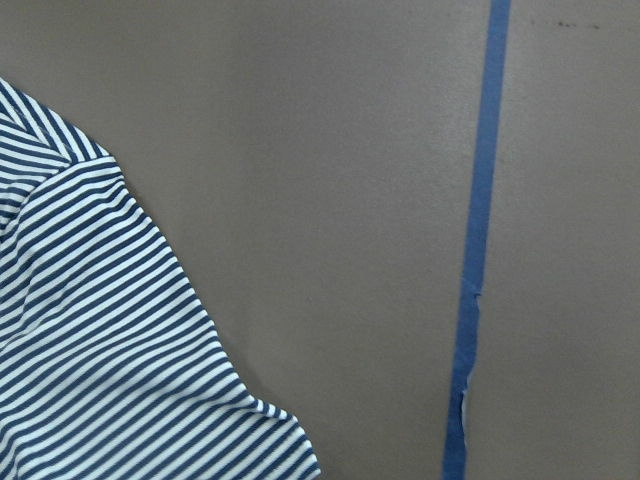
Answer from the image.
pixel column 424, row 438 depth (from camera): 20.8 centimeters
pixel column 433, row 268 observed depth: 22.4 centimeters
pixel column 382, row 229 depth (from camera): 23.0 centimeters
pixel column 433, row 268–pixel column 453, row 166 distance: 5.3 centimeters
